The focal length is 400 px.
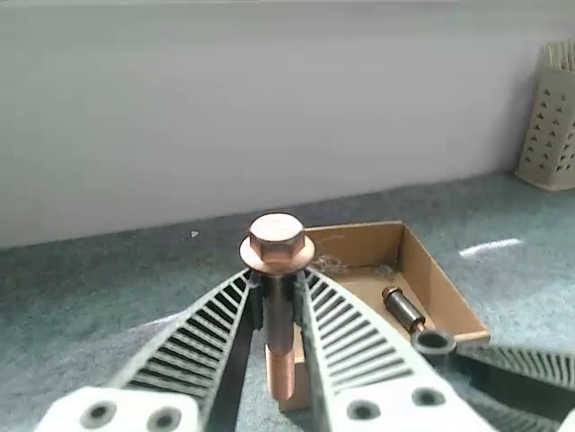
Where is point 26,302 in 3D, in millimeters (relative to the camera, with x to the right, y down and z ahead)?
(-245, 81, 382)

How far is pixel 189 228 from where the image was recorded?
49.6cm

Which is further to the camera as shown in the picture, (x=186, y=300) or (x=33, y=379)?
(x=186, y=300)

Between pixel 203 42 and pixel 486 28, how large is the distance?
34.6 cm

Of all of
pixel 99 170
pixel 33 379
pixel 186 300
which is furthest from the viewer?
pixel 99 170

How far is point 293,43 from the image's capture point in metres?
0.43

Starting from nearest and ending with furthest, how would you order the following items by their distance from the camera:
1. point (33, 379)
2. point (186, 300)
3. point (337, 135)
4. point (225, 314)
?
1. point (225, 314)
2. point (33, 379)
3. point (186, 300)
4. point (337, 135)

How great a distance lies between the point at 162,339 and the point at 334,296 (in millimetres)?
45

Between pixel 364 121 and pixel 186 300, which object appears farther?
pixel 364 121

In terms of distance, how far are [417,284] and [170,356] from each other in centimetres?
33.6

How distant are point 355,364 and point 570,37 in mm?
639

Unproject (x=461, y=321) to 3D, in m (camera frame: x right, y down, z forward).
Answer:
(0.138, 0.084, 0.322)

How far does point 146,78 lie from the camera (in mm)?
408

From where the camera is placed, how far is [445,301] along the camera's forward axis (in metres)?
0.34

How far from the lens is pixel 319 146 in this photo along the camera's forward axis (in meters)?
0.51

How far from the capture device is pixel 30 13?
0.35 meters

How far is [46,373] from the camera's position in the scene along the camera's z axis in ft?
1.03

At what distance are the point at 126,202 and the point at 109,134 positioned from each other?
8.2 cm

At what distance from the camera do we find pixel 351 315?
103 millimetres

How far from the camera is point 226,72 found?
1.408ft

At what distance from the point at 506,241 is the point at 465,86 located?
209 mm

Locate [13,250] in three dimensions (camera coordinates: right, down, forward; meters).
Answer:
(-0.305, 0.038, 0.453)

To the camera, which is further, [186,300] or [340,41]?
[340,41]
